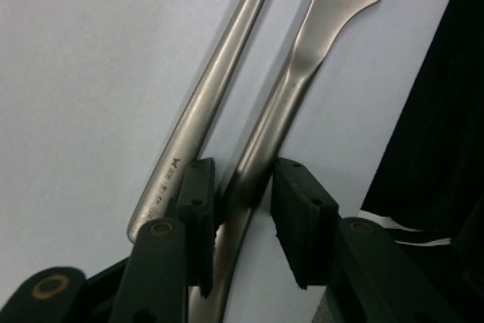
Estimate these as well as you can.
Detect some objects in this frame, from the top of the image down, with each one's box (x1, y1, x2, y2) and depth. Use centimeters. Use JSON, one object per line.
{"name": "silver metal utensil", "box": [190, 0, 378, 323], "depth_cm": 9.8}
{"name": "silver metal utensil", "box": [128, 0, 264, 242], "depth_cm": 10.5}

